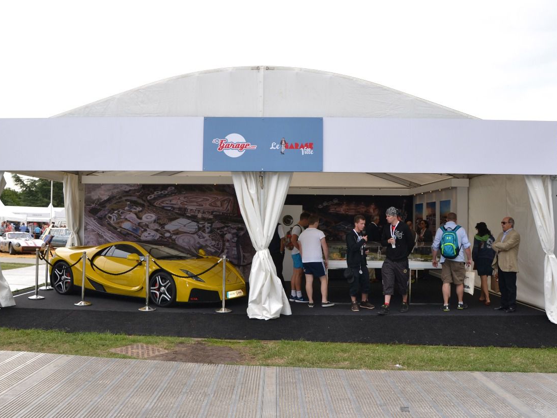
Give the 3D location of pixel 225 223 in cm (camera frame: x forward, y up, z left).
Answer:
(1185, -37, 131)

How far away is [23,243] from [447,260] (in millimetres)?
22420

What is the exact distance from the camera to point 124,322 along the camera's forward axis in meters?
7.58

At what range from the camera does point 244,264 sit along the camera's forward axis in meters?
11.8

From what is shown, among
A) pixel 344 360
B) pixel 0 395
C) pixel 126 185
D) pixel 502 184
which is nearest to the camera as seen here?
pixel 0 395

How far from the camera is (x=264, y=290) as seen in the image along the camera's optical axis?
7679 mm

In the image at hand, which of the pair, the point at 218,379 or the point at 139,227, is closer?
the point at 218,379

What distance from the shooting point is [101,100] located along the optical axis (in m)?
8.52

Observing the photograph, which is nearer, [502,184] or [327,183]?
[502,184]

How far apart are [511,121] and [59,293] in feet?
29.5

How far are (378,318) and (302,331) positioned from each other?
1382 millimetres

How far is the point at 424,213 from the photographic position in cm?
1322

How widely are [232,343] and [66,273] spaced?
449cm

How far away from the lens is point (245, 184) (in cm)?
794

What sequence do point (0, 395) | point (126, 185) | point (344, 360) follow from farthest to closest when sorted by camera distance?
point (126, 185), point (344, 360), point (0, 395)

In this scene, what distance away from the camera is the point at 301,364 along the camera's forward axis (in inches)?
232

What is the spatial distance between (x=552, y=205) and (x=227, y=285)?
5633 mm

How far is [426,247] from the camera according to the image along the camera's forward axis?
35.0ft

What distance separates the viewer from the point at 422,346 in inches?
271

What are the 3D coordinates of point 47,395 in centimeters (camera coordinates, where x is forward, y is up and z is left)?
(467, -182, 225)

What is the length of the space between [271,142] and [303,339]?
311 centimetres

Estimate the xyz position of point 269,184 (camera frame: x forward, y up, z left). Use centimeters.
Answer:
(796, 41, 14)

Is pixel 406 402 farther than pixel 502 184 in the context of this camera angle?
No
